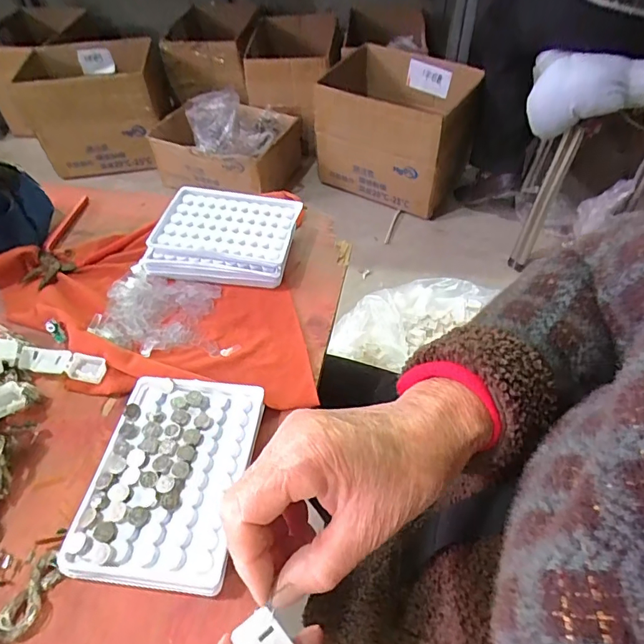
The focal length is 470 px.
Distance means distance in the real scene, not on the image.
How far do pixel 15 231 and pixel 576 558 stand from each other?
515 mm

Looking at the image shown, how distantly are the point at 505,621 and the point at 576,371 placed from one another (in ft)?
0.539

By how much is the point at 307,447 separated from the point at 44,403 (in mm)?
258

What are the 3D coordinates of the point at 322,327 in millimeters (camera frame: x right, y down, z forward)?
(0, 5, 410)

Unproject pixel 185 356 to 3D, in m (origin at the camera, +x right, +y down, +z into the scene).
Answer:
(-0.113, 0.028, 0.384)

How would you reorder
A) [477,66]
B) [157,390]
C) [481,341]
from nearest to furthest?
[481,341] → [157,390] → [477,66]

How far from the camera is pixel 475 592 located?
258 mm

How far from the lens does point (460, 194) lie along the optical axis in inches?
52.46

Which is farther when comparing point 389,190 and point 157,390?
point 389,190

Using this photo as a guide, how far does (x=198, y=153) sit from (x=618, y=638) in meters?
1.434

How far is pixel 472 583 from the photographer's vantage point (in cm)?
26.2

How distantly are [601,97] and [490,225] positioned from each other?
472 millimetres

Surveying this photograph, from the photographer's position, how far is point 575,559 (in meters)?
0.153

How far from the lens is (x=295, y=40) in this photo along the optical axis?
1677 millimetres

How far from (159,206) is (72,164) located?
1.341m

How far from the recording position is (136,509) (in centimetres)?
28.0

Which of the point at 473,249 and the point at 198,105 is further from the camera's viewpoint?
the point at 198,105

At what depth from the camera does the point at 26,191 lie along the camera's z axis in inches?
18.77

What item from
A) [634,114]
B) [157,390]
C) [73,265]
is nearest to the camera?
[157,390]

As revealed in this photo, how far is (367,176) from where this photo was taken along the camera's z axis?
4.416 ft

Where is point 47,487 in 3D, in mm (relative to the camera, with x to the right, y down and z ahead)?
(-186, 112, 316)

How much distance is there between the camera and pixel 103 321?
1.340 ft

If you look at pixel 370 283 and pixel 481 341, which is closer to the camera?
pixel 481 341
